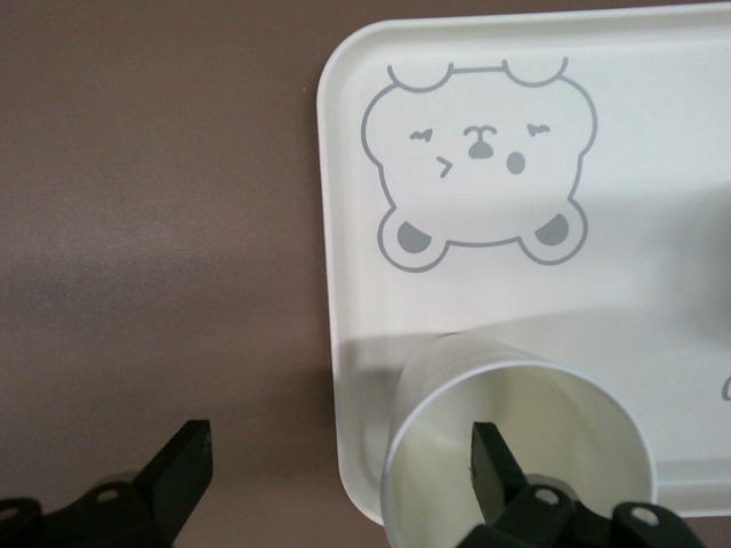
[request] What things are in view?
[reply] A white cup, a white tray with a bear drawing, a brown surface and black gripper fingers are in view.
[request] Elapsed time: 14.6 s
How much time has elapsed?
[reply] 14.6 s
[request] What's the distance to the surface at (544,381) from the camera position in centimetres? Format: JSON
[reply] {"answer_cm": 19.1}
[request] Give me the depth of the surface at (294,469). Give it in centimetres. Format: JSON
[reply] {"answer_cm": 21.1}
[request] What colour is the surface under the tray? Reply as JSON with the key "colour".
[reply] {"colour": "brown"}
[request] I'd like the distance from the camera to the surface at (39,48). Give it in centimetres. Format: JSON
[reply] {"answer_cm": 19.5}
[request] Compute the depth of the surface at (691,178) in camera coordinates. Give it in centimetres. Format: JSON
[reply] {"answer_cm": 19.7}
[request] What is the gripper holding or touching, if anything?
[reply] Possibly the white cup
